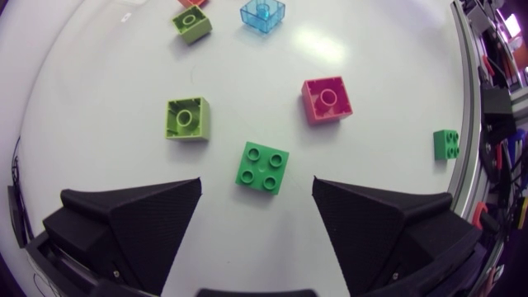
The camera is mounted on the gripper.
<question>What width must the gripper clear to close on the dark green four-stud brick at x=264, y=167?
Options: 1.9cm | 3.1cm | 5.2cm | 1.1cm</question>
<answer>3.1cm</answer>
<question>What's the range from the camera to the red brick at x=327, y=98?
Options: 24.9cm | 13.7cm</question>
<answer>13.7cm</answer>
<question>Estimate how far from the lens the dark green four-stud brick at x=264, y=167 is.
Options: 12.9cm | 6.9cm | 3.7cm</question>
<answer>12.9cm</answer>
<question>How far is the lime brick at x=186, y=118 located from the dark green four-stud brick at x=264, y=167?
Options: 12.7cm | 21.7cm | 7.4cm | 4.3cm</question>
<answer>7.4cm</answer>
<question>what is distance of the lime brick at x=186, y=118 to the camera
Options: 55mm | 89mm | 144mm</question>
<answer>144mm</answer>
